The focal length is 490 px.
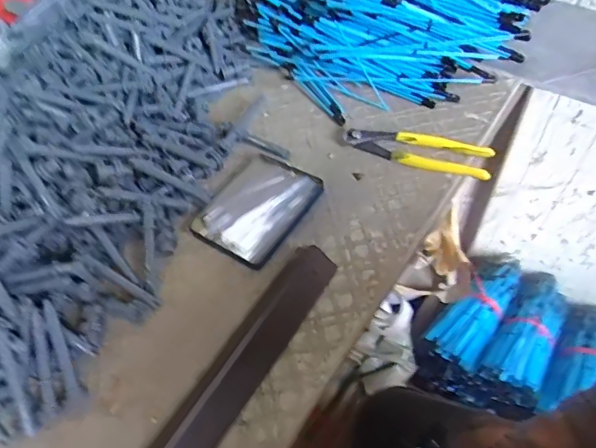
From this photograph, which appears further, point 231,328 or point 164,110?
point 164,110

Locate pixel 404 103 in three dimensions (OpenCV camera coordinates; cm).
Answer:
(13.2, -14.9, 61.2)

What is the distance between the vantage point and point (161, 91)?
0.618 metres

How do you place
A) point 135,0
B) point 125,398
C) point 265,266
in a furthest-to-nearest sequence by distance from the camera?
point 135,0, point 265,266, point 125,398

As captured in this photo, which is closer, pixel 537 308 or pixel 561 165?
pixel 561 165

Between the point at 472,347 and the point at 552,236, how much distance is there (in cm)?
28.3

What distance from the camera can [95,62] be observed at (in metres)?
0.609

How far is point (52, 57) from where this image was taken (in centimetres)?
61.2

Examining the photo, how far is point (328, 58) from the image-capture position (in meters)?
0.634

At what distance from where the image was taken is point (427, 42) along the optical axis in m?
0.592

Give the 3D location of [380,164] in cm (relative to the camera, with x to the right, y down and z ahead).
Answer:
(9.4, -6.8, 56.2)

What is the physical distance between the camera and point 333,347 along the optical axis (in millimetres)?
448

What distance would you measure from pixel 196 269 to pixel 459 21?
16.26 inches

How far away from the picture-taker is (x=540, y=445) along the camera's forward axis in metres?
0.386

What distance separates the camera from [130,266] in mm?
504

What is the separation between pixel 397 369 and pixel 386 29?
0.679m

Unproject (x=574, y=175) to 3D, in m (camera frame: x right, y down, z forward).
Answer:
(0.493, -0.087, 0.883)

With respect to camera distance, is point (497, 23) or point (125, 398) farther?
point (497, 23)

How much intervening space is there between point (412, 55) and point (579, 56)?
0.681ft

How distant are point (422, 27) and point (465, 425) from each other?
0.474 m

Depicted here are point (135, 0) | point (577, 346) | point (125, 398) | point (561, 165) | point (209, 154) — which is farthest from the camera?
point (577, 346)

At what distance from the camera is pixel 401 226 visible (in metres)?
0.511

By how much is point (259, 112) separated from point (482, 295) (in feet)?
2.262
